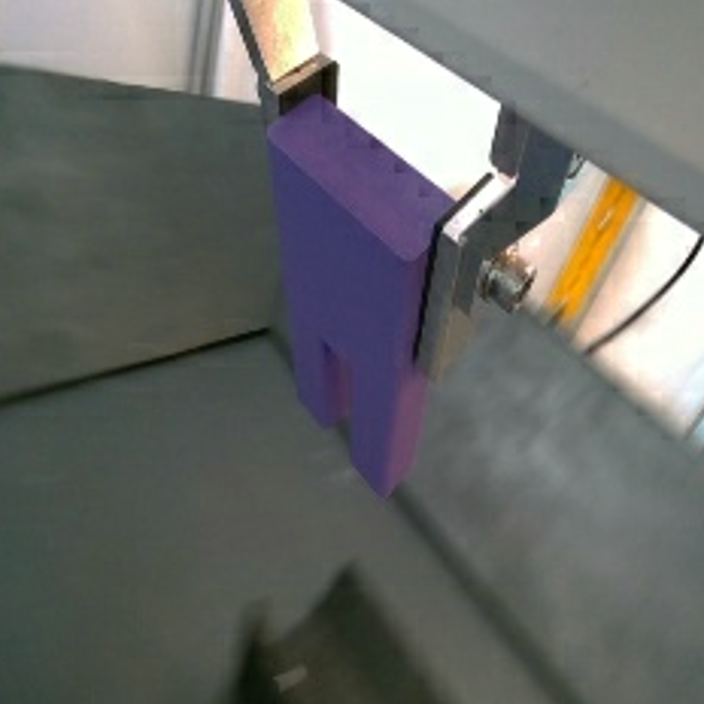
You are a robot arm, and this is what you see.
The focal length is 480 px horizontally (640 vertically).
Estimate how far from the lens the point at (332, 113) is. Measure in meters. 0.132 m
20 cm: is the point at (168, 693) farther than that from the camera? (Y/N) Y
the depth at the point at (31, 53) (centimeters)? 74.7 cm
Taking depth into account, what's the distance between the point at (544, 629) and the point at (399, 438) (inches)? 13.0 in
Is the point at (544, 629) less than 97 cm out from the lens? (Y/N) Y
